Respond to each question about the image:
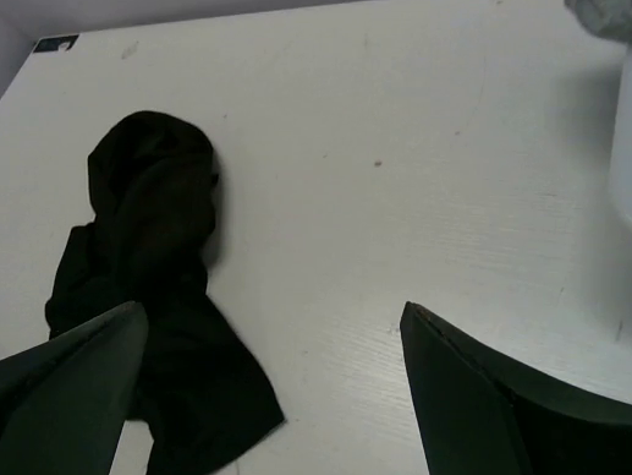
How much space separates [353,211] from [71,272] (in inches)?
12.24

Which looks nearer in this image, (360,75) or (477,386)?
(477,386)

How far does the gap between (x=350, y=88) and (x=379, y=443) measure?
1.119 feet

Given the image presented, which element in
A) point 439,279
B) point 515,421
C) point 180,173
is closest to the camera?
point 515,421

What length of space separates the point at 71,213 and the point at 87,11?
0.37 meters

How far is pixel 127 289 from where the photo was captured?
1.396 ft

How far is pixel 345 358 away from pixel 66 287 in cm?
31.5

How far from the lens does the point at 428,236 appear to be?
38.8 cm

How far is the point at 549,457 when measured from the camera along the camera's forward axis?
0.217 ft

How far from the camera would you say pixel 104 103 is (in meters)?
0.66

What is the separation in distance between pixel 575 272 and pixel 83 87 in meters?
0.69

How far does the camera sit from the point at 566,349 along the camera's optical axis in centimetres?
31.4

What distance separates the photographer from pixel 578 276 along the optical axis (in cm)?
33.4

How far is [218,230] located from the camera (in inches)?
18.66

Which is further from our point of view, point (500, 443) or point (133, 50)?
point (133, 50)

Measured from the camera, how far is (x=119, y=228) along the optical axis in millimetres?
434

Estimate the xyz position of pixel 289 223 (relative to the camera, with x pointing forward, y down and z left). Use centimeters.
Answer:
(44.6, -1.3, 2.5)

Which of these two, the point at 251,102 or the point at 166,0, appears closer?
the point at 251,102

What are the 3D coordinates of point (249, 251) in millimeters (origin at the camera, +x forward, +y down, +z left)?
(447, 13, 62)

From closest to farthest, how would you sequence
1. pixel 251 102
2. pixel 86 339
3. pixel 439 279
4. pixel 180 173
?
pixel 86 339 → pixel 439 279 → pixel 180 173 → pixel 251 102

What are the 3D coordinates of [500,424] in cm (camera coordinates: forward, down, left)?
(8.1, 3.2, -3.2)

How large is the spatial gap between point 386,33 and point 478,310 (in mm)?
321

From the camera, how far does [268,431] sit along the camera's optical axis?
356 millimetres
